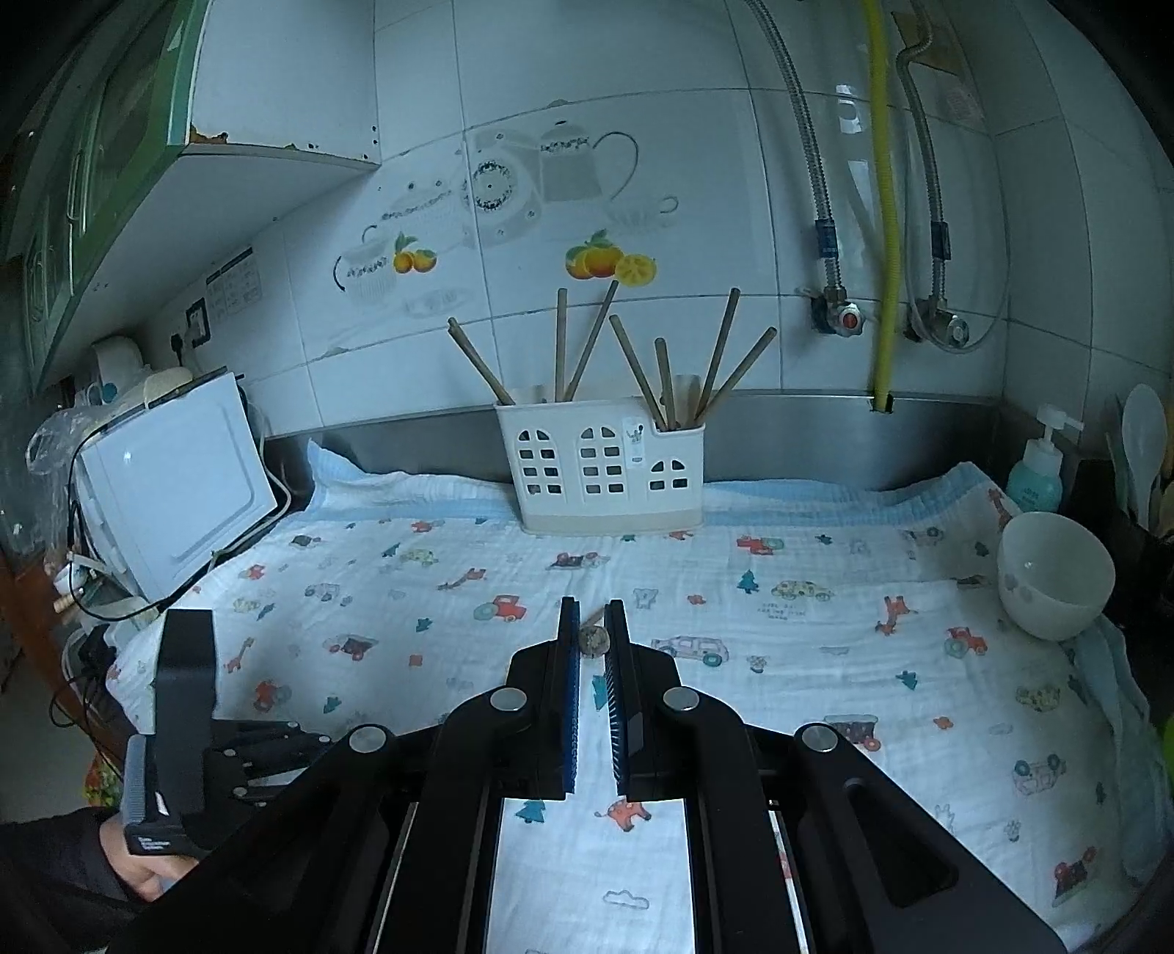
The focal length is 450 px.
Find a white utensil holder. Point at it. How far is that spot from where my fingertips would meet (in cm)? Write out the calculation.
Where the fingertips would meet: at (589, 623), depth ≈ 12.9 cm
White utensil holder: at (593, 468), depth ≈ 42.4 cm
Forward = object depth - fingertip depth = 42.4 - 12.9 = 29.5 cm
Right of the fingertips ≈ 0.6 cm
Down from the fingertips ≈ -6.5 cm
Straight-line distance = √(forward² + right² + down²) = √(29.5² + 0.6² + (-6.5)²) = 30.2 cm
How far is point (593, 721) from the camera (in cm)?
26.1
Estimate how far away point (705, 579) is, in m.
0.371
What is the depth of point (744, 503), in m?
0.473
